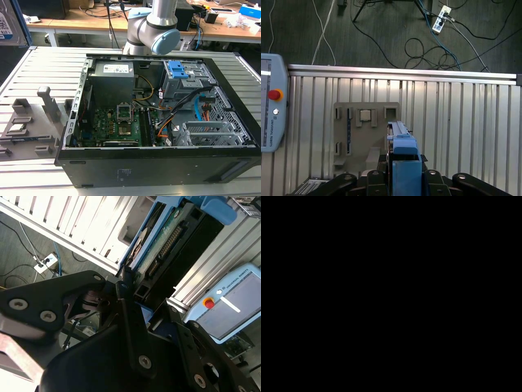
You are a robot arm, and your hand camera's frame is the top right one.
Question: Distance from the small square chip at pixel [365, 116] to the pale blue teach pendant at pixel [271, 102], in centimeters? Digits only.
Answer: 28.3

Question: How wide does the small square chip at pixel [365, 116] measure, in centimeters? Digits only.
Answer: 3.1

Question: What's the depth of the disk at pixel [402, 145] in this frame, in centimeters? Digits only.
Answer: 12.5

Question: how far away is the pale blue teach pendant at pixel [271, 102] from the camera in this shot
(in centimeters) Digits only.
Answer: 48.0

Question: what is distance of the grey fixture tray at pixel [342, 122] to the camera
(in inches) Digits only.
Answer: 20.0

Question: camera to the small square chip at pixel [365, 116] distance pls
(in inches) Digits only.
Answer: 19.8

